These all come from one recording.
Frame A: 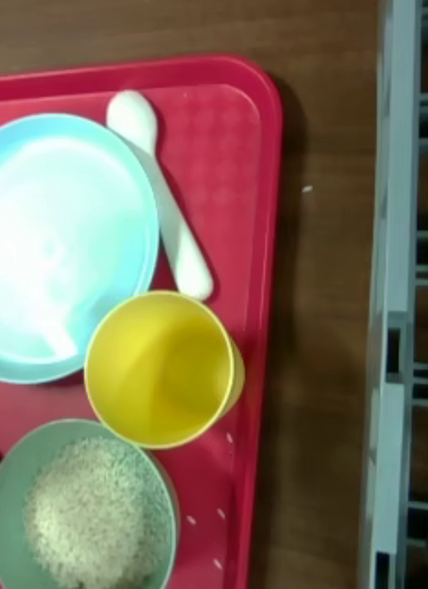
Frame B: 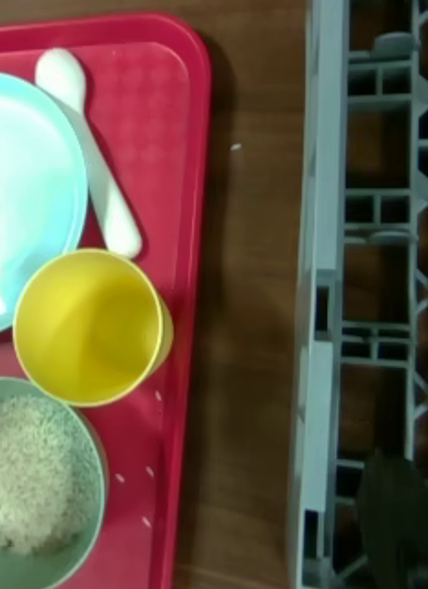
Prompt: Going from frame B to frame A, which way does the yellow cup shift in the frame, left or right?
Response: right

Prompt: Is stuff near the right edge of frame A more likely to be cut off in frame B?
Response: no

